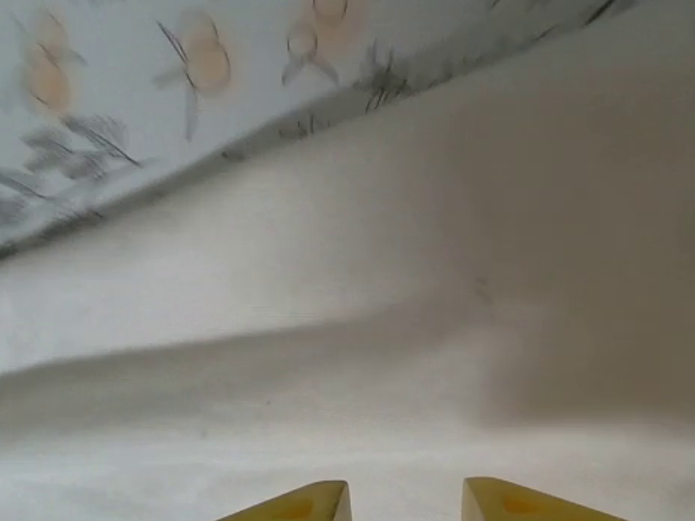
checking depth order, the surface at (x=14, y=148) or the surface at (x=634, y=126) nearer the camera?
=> The surface at (x=634, y=126) is in front.
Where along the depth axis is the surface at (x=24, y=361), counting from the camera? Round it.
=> Looks like 18cm.
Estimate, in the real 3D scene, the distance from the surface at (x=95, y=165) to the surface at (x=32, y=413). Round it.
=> They're about 9cm apart.
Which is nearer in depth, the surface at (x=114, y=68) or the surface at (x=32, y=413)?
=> The surface at (x=114, y=68) is nearer.
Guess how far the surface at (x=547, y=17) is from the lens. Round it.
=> Somewhere near 9cm.
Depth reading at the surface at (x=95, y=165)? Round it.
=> Depth: 14cm.
